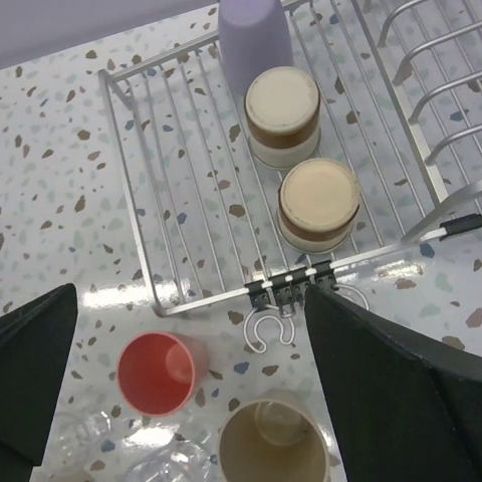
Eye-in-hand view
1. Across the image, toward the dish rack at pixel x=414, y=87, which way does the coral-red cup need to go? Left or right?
Right
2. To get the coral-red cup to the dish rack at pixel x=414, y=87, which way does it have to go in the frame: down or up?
Up
